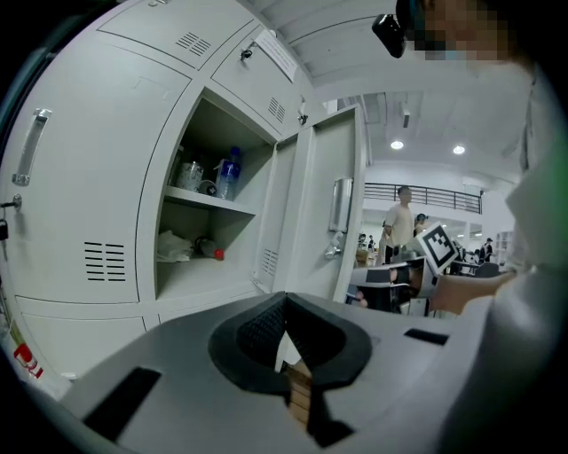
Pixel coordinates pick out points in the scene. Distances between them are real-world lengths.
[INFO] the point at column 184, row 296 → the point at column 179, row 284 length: 5.4 centimeters
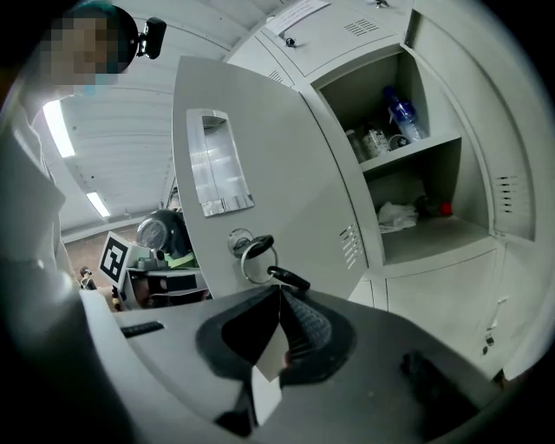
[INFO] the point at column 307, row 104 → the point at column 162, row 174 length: 358.5 centimeters
